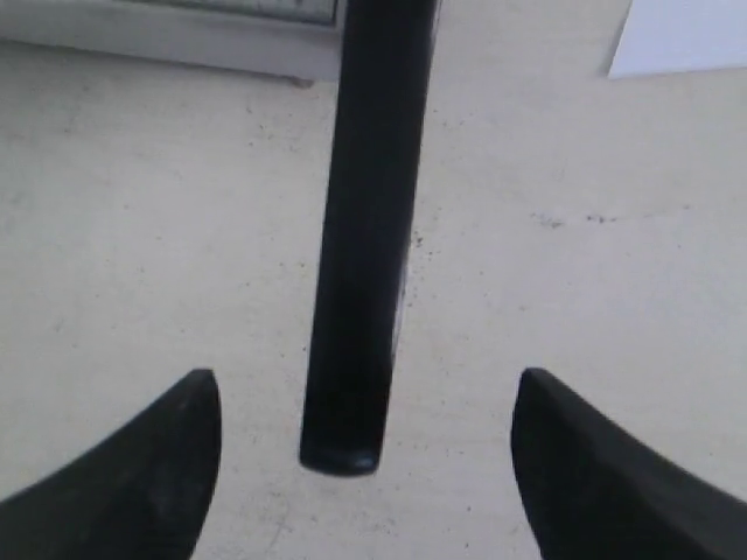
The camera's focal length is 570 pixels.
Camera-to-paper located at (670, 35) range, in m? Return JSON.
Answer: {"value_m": 0.190}
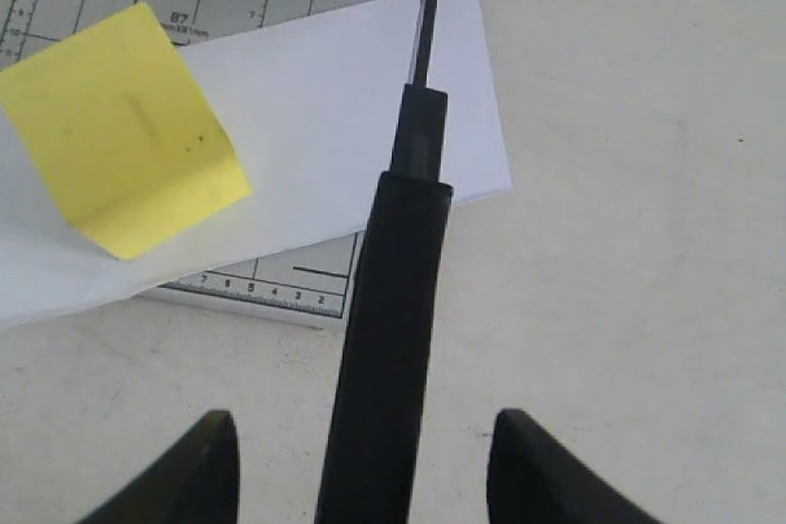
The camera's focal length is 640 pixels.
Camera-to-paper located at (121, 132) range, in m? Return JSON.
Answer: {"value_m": 0.216}
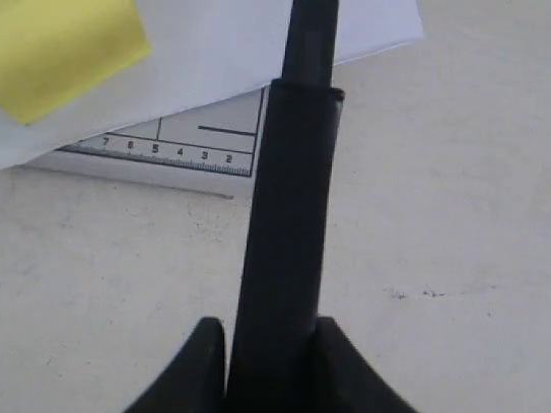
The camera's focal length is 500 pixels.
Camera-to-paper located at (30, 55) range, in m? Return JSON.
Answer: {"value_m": 0.172}
